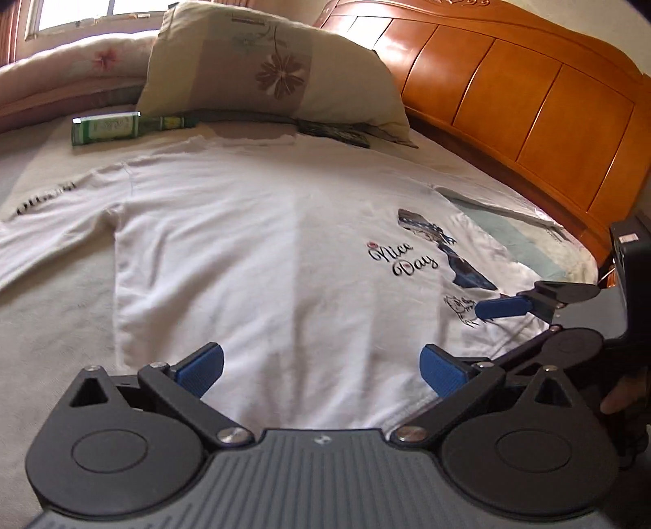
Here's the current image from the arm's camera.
Give me the range from the camera to the point at x=464, y=152. Give it in cm. Just the number. 84.4
Give me the range from the camera to the point at x=271, y=234. Give it in cm. Just the number. 28.1
Give me the range from the camera to the point at x=318, y=93. Give it in cm. Just the number. 58.6
Give me the range from the camera to the point at x=285, y=56. Give it in cm. Just the number. 52.2
Give me the range from the camera to the point at x=506, y=392. Give it in cm. Just the number. 8.3
Give me the range from the camera to the point at x=546, y=310. Give it in cm. Just the number. 19.6
what depth is the point at x=405, y=318 at
Give it in cm. Just the number. 23.8
